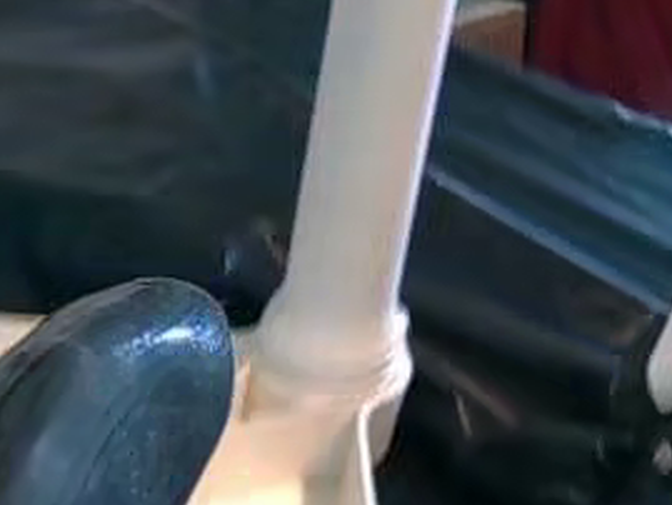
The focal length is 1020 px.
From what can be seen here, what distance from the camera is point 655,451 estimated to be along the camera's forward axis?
0.29 m

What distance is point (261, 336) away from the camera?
0.36 metres

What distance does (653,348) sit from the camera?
0.952 ft

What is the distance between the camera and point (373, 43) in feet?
1.11

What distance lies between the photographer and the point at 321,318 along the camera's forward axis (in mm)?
350

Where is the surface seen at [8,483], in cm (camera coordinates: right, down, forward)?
(-2.0, 1.4, 6.4)

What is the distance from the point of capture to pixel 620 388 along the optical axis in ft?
0.97

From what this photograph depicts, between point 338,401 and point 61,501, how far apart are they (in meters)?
0.28

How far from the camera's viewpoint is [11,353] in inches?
3.14

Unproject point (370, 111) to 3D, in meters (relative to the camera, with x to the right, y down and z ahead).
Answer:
(0.013, -0.047, 0.343)

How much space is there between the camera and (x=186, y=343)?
0.09 metres

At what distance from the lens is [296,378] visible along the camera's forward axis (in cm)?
34.5

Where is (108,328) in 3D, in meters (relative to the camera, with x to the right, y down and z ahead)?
(-0.018, 0.006, 0.082)
